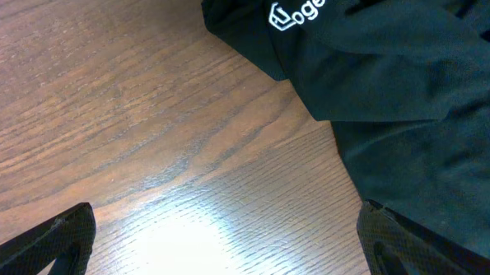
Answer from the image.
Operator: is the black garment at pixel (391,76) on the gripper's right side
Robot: yep
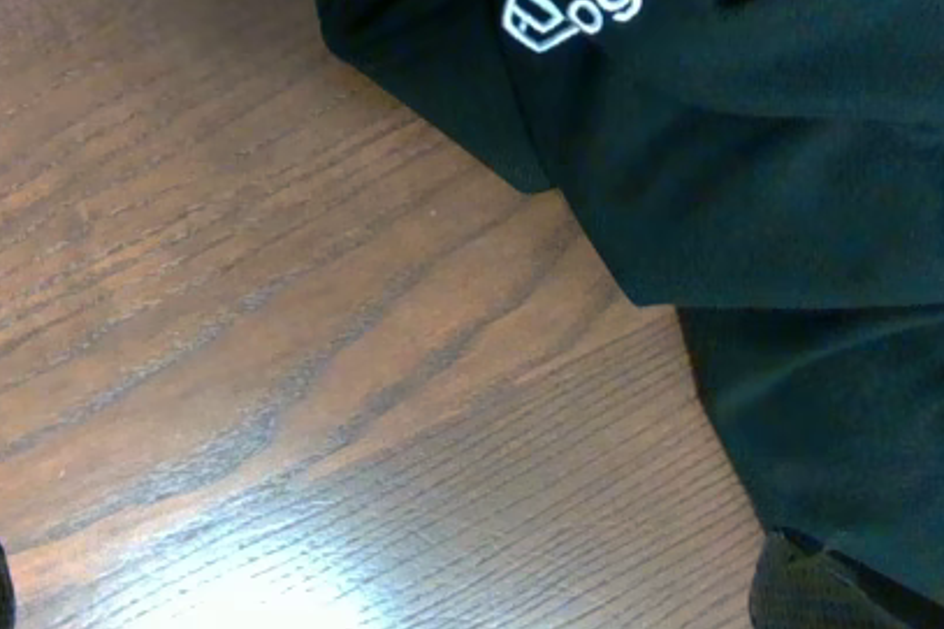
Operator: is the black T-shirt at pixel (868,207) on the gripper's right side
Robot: yep
